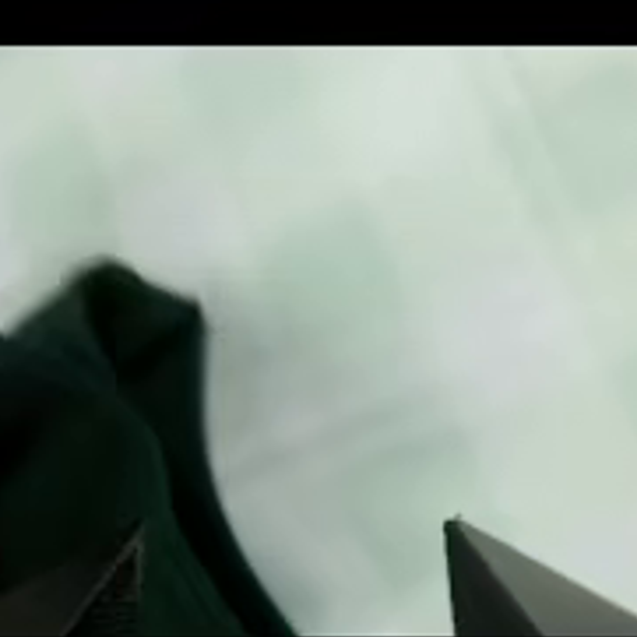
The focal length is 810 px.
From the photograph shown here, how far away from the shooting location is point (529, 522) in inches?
8.82

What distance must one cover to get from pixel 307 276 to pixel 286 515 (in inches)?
3.01

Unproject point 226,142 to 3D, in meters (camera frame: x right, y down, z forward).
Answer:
(-0.031, -0.060, 0.279)

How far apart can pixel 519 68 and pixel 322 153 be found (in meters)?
0.064

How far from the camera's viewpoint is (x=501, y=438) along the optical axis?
0.230 meters

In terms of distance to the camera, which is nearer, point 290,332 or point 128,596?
point 128,596

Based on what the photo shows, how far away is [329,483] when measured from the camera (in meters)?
0.247

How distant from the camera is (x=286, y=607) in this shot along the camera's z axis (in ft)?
0.804

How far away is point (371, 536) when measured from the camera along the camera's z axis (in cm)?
24.0

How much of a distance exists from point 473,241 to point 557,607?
0.410 ft

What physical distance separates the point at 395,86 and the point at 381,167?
2.5 cm

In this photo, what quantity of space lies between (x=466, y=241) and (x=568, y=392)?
0.053 m

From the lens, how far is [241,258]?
0.270 meters

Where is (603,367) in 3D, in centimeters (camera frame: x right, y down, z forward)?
(7.8, 1.4, 22.3)

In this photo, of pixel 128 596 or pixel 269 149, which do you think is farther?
pixel 269 149

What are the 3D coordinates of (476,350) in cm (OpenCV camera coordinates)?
(4.6, 0.9, 23.7)

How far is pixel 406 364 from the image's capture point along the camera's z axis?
9.61 inches

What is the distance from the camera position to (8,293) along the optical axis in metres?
0.301

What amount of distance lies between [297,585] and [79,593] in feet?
0.370

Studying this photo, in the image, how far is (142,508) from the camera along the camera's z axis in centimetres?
22.8
